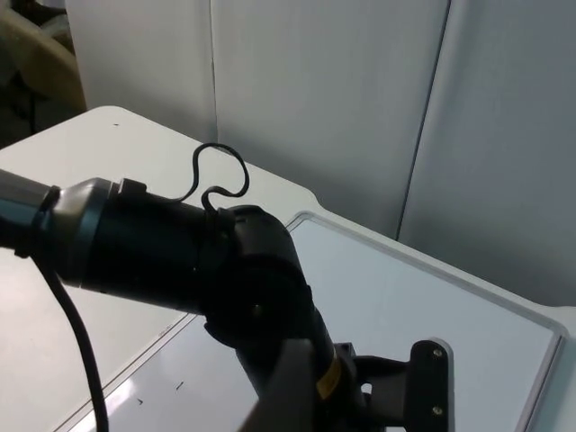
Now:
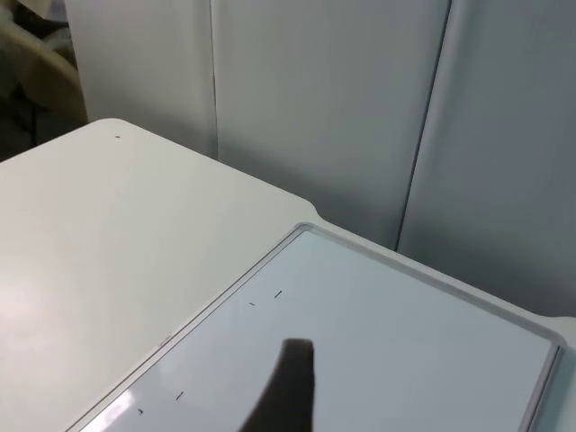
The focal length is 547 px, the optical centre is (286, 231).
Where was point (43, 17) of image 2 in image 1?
[41, 3]
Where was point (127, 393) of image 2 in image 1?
[127, 383]
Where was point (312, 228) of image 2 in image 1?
[313, 217]
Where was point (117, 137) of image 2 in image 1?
[115, 124]
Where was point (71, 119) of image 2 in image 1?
[70, 107]
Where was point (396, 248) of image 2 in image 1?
[397, 237]
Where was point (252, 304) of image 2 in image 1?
hidden
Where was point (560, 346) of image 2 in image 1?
[562, 336]
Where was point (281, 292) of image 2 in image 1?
hidden
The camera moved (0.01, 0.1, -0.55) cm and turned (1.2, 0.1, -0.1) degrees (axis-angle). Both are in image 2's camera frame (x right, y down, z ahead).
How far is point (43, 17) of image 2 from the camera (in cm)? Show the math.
Same point in image 1: (41, 3)
Lens distortion: small
With the camera's turn undone = (41, 3) rotated by (-1.2, -0.1, 0.1) degrees = (42, 16)
Parallax in x = 42 − 43 = -1 px, too small to triangulate
Estimated depth ≈ 169.8 cm
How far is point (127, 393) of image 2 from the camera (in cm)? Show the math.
Same point in image 1: (127, 383)
Lens distortion: small
With the camera's turn undone = (127, 383) rotated by (-1.2, -0.1, 0.1) degrees = (125, 395)
Parallax in x = 125 − 127 = -2 px, too small to triangulate
Estimated depth ≈ 59.2 cm
